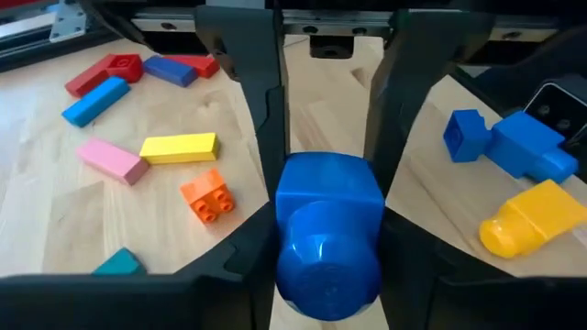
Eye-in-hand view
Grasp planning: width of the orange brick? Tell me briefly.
That'd be about 3.0 centimeters.

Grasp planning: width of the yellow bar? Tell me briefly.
That'd be about 2.8 centimeters.

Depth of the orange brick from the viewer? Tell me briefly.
I'd say 22.7 centimeters.

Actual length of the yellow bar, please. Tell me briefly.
Best guess, 7.5 centimeters.

